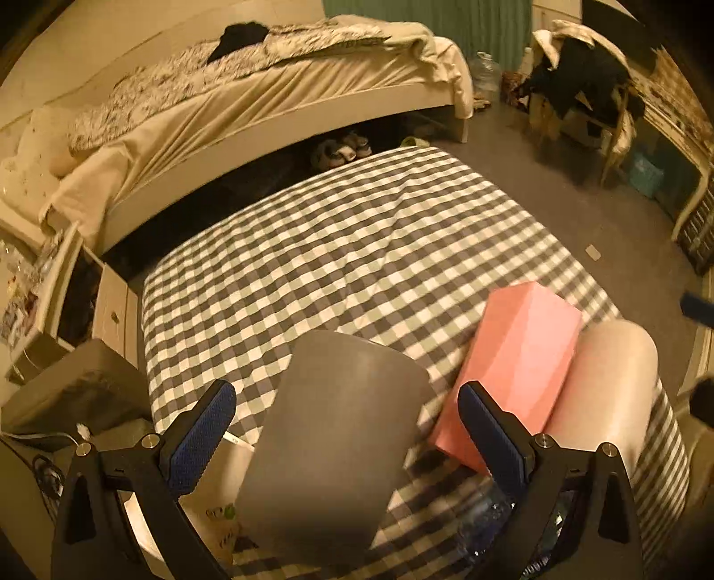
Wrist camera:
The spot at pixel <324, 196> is zero inches above the table.
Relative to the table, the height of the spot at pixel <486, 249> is zero inches.
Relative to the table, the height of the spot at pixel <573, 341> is two inches.
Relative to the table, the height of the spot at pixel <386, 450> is two inches.
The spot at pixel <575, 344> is two inches above the table.
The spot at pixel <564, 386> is two inches above the table.
